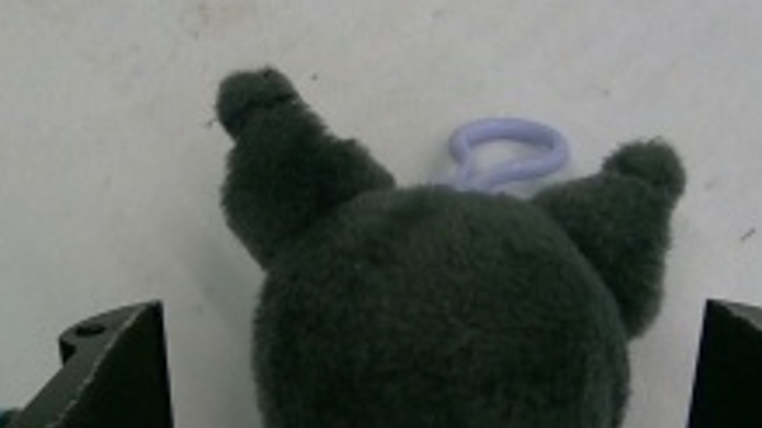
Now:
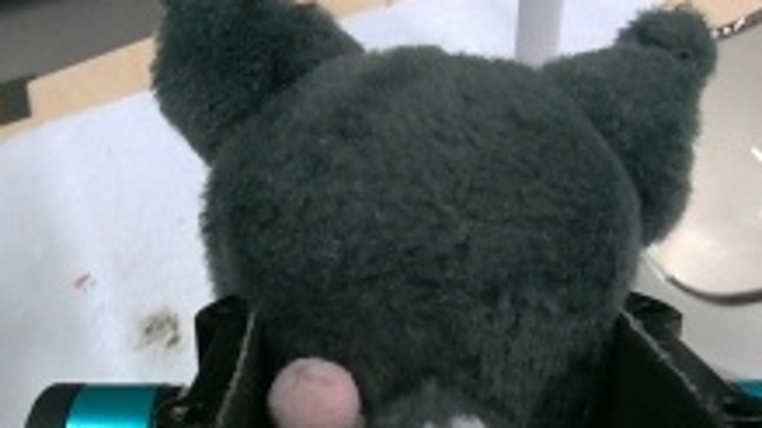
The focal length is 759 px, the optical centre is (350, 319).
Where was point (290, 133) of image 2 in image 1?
moved
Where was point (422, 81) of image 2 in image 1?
moved
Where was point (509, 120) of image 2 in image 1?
moved
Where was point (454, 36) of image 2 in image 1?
out of view
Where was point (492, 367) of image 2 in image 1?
moved
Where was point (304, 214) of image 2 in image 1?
moved
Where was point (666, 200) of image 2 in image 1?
on the gripper
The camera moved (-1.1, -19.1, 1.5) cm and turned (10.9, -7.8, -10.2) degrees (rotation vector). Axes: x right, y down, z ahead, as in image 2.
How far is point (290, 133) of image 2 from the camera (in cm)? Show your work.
Same point in image 1: it moved, so can't triangulate
Estimated depth ~ 7.6 cm
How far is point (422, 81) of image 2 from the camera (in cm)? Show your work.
Same point in image 1: it moved, so can't triangulate
Estimated depth ~ 7.7 cm
